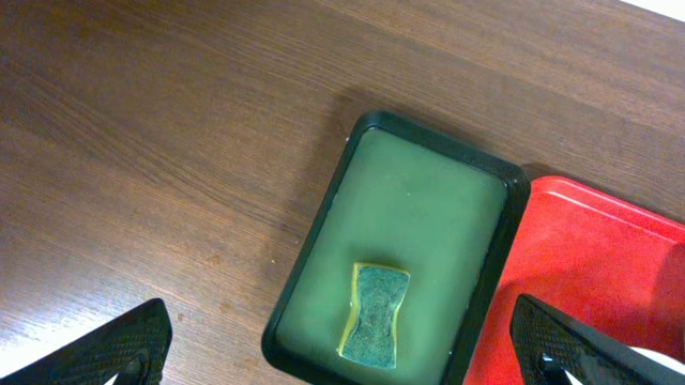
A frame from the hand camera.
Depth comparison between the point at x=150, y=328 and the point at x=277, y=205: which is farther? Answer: The point at x=277, y=205
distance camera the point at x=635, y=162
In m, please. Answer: 0.395 m
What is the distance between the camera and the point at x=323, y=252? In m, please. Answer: 0.367 m
